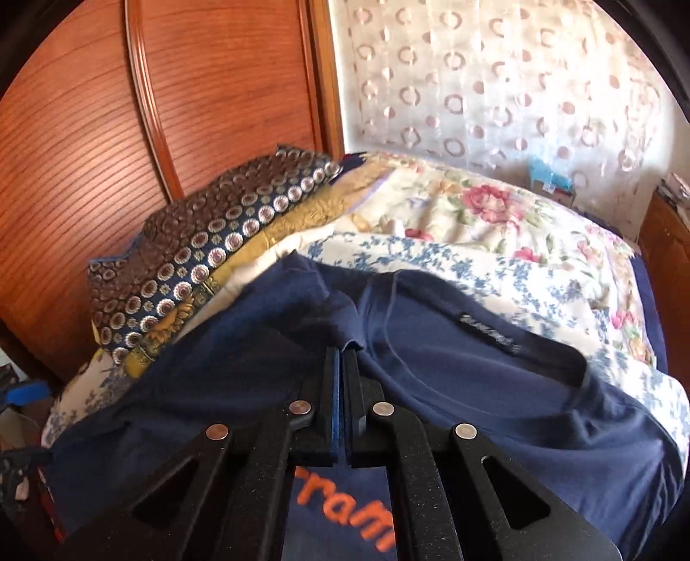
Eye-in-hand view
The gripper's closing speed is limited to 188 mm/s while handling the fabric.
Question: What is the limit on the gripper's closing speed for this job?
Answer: 188 mm/s

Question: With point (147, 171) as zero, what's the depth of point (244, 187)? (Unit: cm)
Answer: -29.8 cm

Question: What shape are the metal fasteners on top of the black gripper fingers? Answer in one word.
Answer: Round

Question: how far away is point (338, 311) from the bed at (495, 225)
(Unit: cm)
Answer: 79.5 cm

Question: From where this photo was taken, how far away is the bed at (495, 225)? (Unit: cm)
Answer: 74.5 cm

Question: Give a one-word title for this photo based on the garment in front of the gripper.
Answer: Shirt

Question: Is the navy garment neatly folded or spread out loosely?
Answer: It is spread out loosely, with some wrinkles and bunched fabric.

